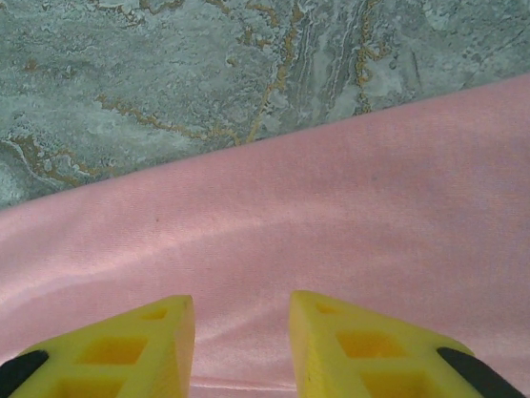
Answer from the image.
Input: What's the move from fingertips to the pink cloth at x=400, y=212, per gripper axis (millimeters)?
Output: right: 53 millimeters / up: 6 millimeters / forward: 36 millimeters
